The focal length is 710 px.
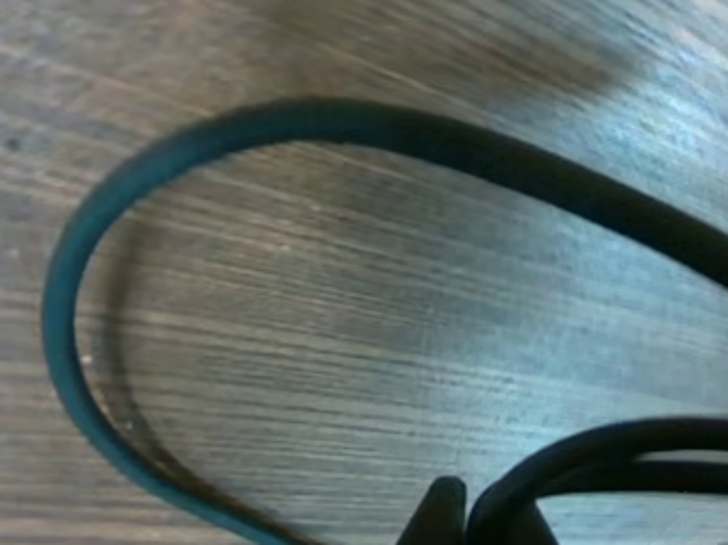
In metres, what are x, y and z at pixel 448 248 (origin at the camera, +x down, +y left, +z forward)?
(-0.004, -0.016, 0.128)

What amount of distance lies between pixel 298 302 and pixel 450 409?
0.043m

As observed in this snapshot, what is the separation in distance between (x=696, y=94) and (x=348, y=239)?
7.2 centimetres

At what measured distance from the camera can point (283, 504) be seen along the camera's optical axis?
0.147 metres

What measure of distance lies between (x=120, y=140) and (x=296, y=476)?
0.242 ft

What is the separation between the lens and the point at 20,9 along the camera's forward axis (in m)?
0.094

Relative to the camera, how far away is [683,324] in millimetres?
156

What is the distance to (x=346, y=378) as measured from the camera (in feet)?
0.445

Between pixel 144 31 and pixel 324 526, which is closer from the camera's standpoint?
pixel 144 31

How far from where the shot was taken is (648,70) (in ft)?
0.396

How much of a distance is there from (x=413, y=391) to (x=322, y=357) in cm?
2.2

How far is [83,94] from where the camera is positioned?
0.101 m

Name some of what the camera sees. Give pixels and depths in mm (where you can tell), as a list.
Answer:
- table (116, 3): 96 mm
- green cord (440, 137)

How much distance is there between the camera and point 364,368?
13.6 cm

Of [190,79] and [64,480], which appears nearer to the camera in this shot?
[190,79]

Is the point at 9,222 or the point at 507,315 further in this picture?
the point at 507,315

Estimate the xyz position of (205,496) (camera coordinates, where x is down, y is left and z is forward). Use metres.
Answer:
(0.042, 0.029, 0.140)

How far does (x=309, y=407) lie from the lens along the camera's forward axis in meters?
0.136
